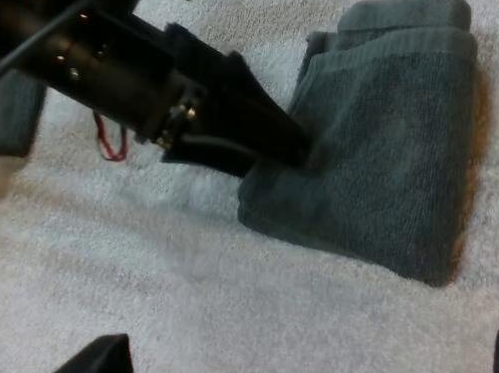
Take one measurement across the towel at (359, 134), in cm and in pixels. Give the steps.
True size ≈ 15.5 cm
Opposite edges: (342, 254), (378, 1)
Size in the image = sqrt((378 - 342)^2 + (254 - 1)^2) = 256 px
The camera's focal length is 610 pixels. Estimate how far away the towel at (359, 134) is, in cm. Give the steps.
Depth = focal length * true size / size in the image = 610 * 15.5 / 256 = 36.9 cm
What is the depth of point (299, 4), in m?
0.428
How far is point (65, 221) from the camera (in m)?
0.476
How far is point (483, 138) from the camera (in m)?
0.347
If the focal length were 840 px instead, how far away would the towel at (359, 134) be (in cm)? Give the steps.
Depth = focal length * true size / size in the image = 840 * 15.5 / 256 = 50.9 cm
